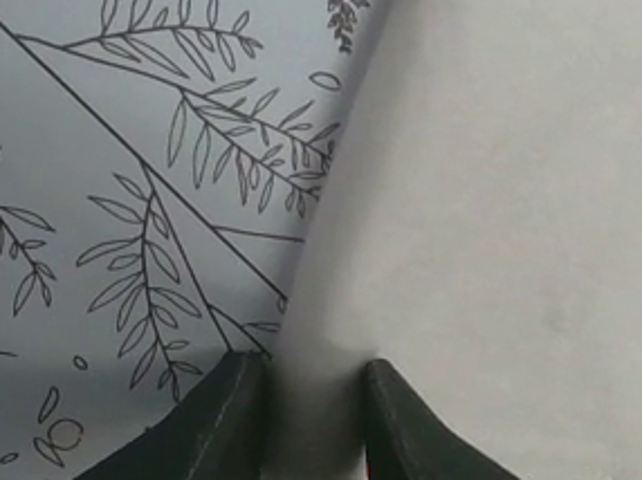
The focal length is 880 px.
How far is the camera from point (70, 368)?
0.141 meters

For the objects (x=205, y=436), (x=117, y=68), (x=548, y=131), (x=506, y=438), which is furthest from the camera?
(x=506, y=438)

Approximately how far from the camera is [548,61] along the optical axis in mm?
140

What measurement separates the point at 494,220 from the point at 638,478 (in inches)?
2.95

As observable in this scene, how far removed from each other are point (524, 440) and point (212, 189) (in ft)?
0.267

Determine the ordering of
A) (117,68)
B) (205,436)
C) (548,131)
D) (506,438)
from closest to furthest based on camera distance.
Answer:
(205,436), (117,68), (548,131), (506,438)

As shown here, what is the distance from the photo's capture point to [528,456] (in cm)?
17.3

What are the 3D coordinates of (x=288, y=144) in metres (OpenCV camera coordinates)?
(-0.005, -0.015, 0.137)

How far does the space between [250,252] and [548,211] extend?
52 millimetres

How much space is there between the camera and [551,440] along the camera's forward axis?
0.173 m

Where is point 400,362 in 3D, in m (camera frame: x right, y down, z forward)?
(0.014, 0.022, 0.156)

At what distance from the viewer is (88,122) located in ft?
0.415

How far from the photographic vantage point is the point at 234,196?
13.7cm

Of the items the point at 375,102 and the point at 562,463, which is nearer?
the point at 375,102

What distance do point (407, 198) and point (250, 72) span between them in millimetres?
33

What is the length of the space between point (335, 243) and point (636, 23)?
0.060 m

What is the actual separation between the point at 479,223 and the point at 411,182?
0.050 feet

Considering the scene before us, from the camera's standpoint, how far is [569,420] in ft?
0.565

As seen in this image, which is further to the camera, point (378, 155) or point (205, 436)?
point (378, 155)

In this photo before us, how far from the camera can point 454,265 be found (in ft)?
0.494

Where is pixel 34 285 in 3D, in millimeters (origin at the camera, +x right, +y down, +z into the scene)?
(-44, 7, 134)

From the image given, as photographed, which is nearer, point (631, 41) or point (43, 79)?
point (43, 79)

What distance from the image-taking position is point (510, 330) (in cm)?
15.9
